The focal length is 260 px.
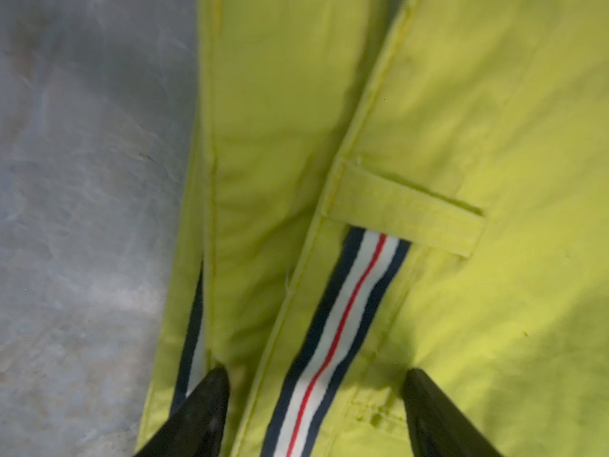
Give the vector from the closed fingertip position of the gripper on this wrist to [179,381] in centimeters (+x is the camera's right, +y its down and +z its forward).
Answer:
(-5.1, 0.2, 0.3)

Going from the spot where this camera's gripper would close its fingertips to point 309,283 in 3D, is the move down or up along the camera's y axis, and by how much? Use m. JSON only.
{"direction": "up", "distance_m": 0.034}

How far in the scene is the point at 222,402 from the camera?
0.087m

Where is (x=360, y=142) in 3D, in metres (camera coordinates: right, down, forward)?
(0.017, -0.024, 0.075)

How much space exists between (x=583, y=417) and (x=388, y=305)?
100 millimetres

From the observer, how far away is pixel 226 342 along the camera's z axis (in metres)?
0.087

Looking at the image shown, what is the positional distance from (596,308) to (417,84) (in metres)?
0.105

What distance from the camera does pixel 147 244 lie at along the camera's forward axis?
0.310ft

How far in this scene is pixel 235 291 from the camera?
0.280 ft

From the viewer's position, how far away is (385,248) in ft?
0.272

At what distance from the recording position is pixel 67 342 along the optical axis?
0.099 m

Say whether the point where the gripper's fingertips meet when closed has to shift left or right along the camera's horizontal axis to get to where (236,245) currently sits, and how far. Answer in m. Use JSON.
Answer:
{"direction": "left", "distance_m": 0.026}

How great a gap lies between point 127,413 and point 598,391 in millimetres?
196

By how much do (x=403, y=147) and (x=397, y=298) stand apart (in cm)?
4.7

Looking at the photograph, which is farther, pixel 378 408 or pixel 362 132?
pixel 378 408

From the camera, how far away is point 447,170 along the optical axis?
0.250ft

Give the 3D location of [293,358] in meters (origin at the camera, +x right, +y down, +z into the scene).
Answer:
(-0.004, 0.043, 0.090)

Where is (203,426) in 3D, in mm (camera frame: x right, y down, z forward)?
(-28, 53, 73)

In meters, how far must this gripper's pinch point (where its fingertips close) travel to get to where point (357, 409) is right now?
0.023

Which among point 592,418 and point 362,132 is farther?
point 592,418

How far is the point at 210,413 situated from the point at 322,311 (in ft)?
0.144

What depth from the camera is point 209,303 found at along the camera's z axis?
0.085 meters

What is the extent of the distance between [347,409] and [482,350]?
56 mm

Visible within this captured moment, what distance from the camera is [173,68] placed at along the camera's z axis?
0.082 m
